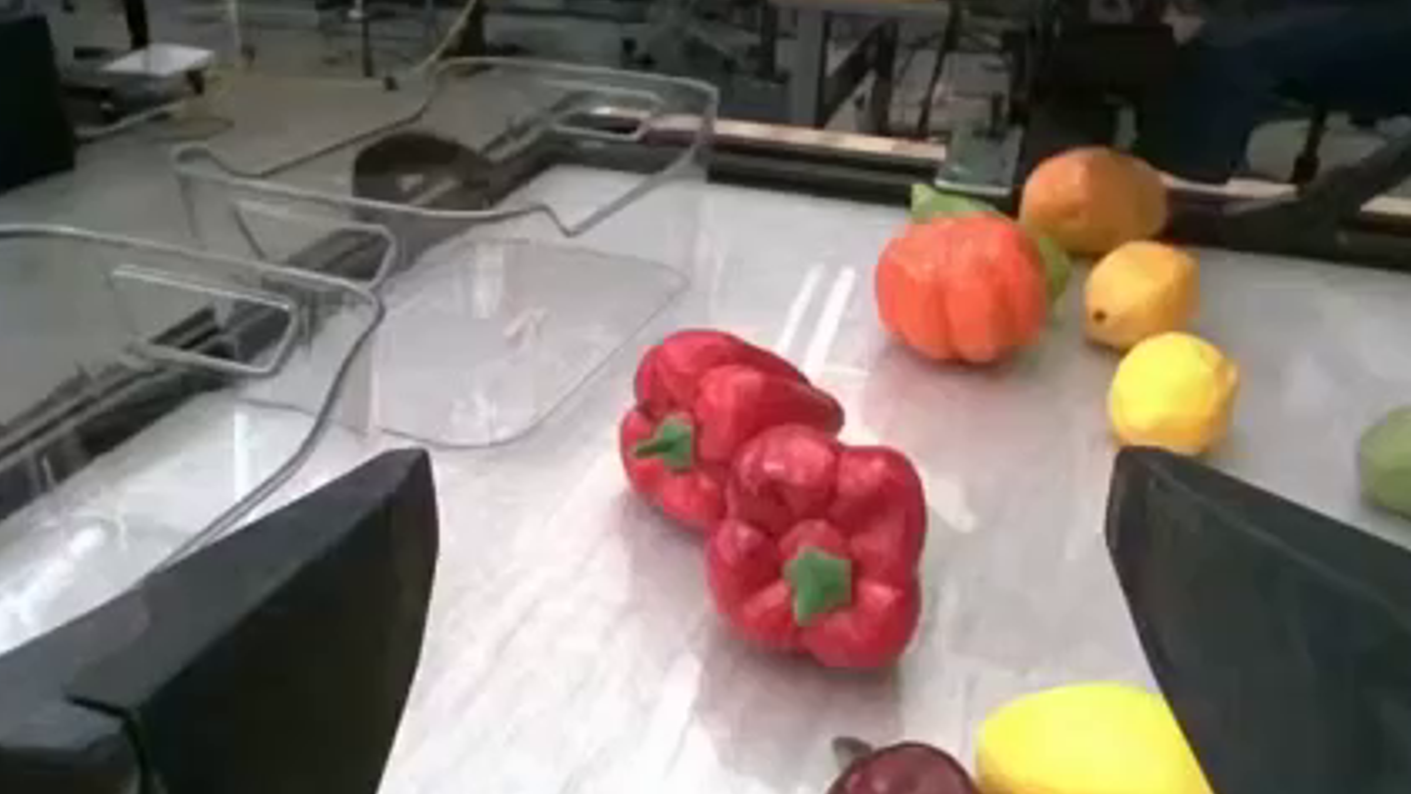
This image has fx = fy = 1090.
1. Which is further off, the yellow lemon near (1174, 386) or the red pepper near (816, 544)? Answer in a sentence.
That would be the yellow lemon.
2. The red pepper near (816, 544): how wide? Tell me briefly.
59 mm, roughly.
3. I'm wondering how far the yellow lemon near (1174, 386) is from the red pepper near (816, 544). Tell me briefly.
About 202 mm.
